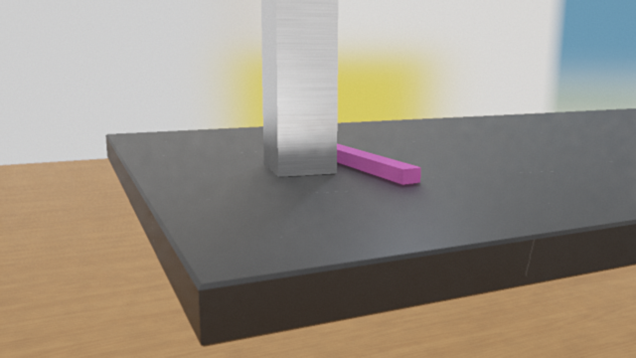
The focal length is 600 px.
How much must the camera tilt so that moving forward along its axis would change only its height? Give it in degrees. 78
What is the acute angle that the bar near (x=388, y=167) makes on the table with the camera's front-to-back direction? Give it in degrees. 27
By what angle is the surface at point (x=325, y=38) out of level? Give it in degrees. 90
